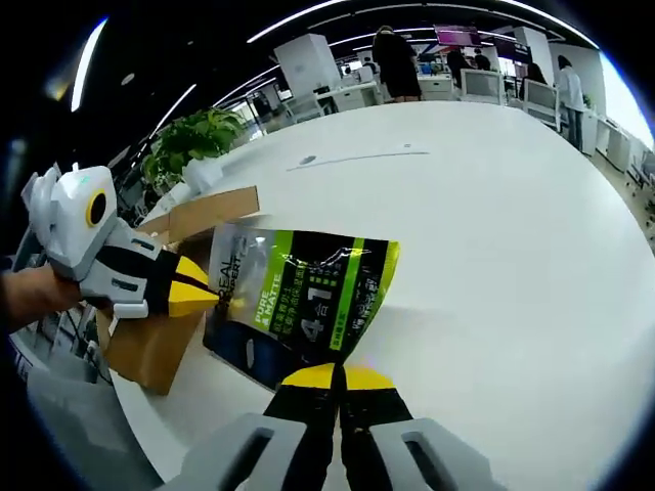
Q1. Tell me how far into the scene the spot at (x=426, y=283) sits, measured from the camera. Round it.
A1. 16 centimetres

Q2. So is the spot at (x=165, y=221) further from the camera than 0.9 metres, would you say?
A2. no

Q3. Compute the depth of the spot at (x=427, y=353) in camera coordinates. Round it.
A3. 13 centimetres

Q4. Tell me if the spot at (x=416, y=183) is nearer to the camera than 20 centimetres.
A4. no

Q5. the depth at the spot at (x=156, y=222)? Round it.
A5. 36 centimetres

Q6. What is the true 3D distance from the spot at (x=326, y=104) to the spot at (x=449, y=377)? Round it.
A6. 352 centimetres

